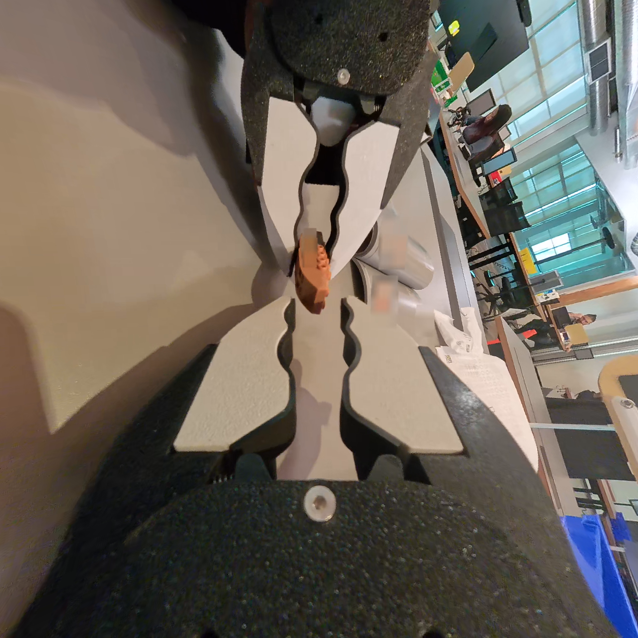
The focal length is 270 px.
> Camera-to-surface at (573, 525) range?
24.4 cm
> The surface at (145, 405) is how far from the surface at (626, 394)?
57.9 cm
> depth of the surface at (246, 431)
6.6 cm
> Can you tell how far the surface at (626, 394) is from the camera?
37.9 cm
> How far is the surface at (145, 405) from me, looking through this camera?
11.1 cm
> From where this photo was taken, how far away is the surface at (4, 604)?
7.5 cm
